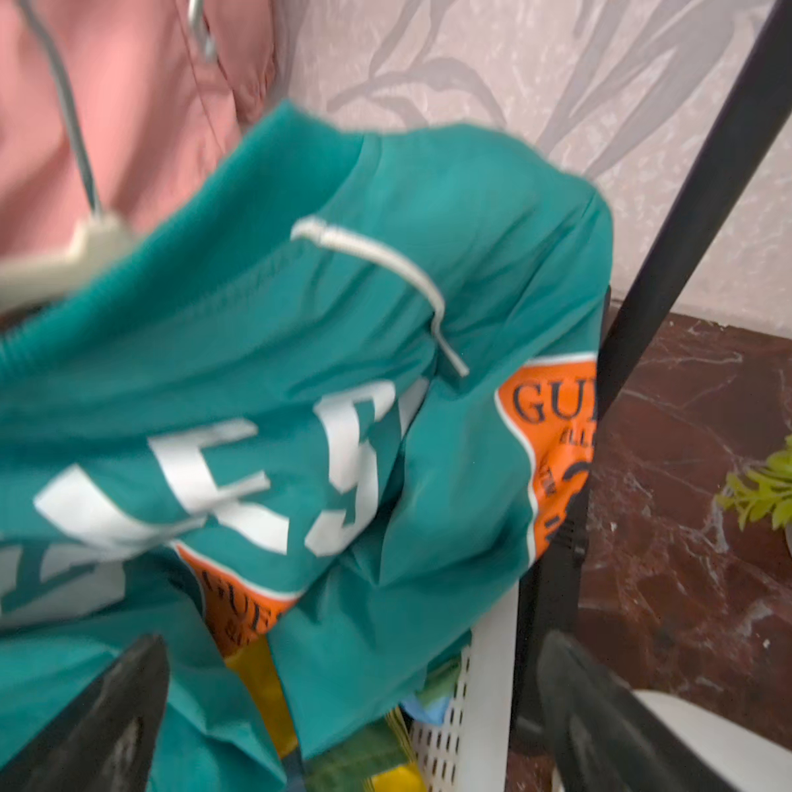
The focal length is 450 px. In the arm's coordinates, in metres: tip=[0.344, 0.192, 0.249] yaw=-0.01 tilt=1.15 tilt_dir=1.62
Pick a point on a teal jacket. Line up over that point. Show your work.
Teal jacket: at (226, 457)
Spot straight below the gripper: (387, 718)
Offset right in the picture ≈ -0.043 m
Offset up in the picture ≈ 0.056 m
Picture right, in the arm's axes = (cos(yaw), sin(yaw)) = (cos(-0.01), sin(-0.01)) = (1.000, -0.010)
Picture up, in the arm's axes = (-sin(yaw), cos(yaw)) = (0.010, 1.000)
Move = offset right × picture right + offset up × picture up = -0.043 × (1.000, -0.010) + 0.056 × (0.010, 1.000) = (-0.042, 0.056) m
Target = tip + move = (0.344, 0.192) + (-0.042, 0.056) = (0.302, 0.248) m
Distance to move = √((-0.042)² + 0.056²) = 0.070 m
Lined up before moving (within 0.02 m)? 0.070 ≥ 0.02, so no
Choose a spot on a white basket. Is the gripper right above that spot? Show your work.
White basket: at (463, 752)
Spot straight below the gripper: (387, 718)
Offset right in the picture ≈ 0.032 m
Offset up in the picture ≈ -0.010 m
Picture right, in the arm's axes = (cos(yaw), sin(yaw)) = (cos(-0.01), sin(-0.01)) = (1.000, -0.010)
Picture up, in the arm's axes = (-sin(yaw), cos(yaw)) = (0.010, 1.000)
Move = offset right × picture right + offset up × picture up = 0.032 × (1.000, -0.010) + (-0.010) × (0.010, 1.000) = (0.032, -0.010) m
Target = tip + move = (0.344, 0.192) + (0.032, -0.010) = (0.376, 0.182) m
Distance to move = √(0.032² + (-0.010)²) = 0.034 m
Lined up (within 0.02 m)? 0.034 ≥ 0.02, so no
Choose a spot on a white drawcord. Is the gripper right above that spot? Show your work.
White drawcord: at (331, 237)
Spot straight below the gripper: (387, 718)
Offset right in the picture ≈ -0.003 m
Offset up in the picture ≈ 0.096 m
Picture right, in the arm's axes = (cos(yaw), sin(yaw)) = (cos(-0.01), sin(-0.01)) = (1.000, -0.010)
Picture up, in the arm's axes = (-sin(yaw), cos(yaw)) = (0.010, 1.000)
Move = offset right × picture right + offset up × picture up = -0.003 × (1.000, -0.010) + 0.096 × (0.010, 1.000) = (-0.002, 0.096) m
Target = tip + move = (0.344, 0.192) + (-0.002, 0.096) = (0.342, 0.288) m
Distance to move = √((-0.002)² + 0.096²) = 0.096 m
Lined up (within 0.02 m)? 0.096 ≥ 0.02, so no
